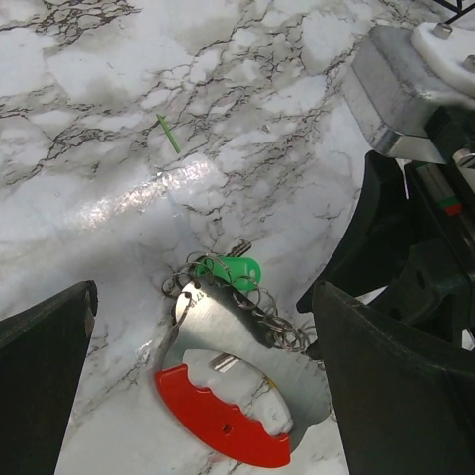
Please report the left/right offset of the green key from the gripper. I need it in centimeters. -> From here, 2.2 cm right.
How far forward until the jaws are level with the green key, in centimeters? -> 7.4 cm in the pointing direction.
